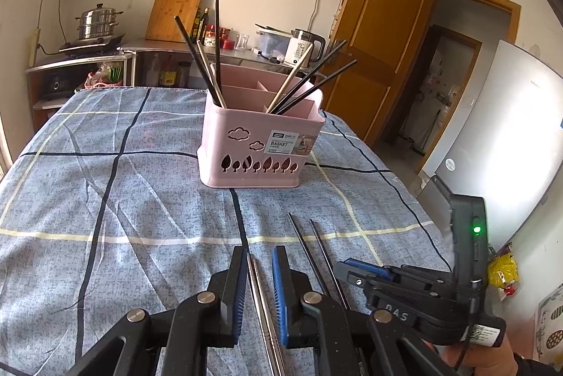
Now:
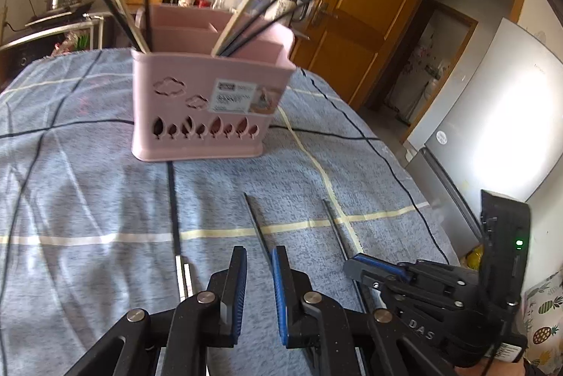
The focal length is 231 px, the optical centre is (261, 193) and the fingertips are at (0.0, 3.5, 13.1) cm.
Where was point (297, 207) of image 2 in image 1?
[327, 223]
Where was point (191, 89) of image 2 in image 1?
[253, 136]
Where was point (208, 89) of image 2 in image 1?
[265, 137]
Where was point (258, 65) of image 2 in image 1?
[301, 120]
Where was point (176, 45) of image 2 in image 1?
[239, 101]
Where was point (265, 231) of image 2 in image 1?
[305, 239]
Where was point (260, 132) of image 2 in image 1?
[298, 168]
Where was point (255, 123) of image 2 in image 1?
[295, 161]
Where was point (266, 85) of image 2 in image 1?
[305, 134]
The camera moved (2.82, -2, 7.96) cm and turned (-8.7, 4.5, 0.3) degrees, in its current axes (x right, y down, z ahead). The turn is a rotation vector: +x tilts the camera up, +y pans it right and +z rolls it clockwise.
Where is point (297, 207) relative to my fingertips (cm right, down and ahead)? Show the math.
In image 1: (327, 223)
Lens distortion: too large to triangulate
Estimated depth ≈ 22.6 cm
Right of the camera = (x - centre x) * depth / focal length = (297 - 261) * 22.6 / 231 = 3.5 cm
Down from the camera = (y - centre y) * depth / focal length = (207 - 193) * 22.6 / 231 = 1.4 cm
From the fingertips = (right, down, depth) - fingertips = (3.5, 1.4, 22.6) - (0.0, 3.5, 13.1) = (3.5, -2.1, 9.5) cm
Would closing now pinch that exact spot? no
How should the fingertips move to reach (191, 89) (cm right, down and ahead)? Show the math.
In image 1: (253, 136)
Lens distortion: too large to triangulate
Estimated depth ≈ 17.1 cm
Right of the camera ≈ -5.9 cm
Down from the camera ≈ -8.6 cm
From the fingertips = (right, down, depth) - fingertips = (-5.9, -8.6, 17.1) - (0.0, 3.5, 13.1) = (-5.9, -12.1, 4.0) cm
Would closing now pinch that exact spot? no
